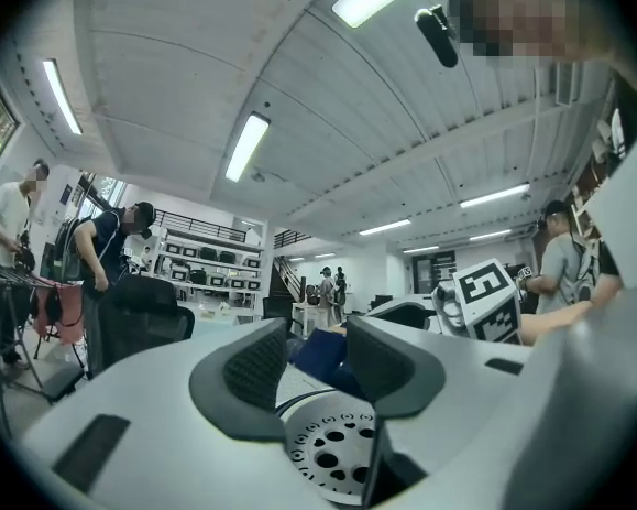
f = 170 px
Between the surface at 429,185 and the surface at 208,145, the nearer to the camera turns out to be the surface at 208,145.
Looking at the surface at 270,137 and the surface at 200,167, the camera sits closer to the surface at 270,137.
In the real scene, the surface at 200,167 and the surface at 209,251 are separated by 1.39 m, point to point.
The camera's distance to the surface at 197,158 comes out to 1.85 m.
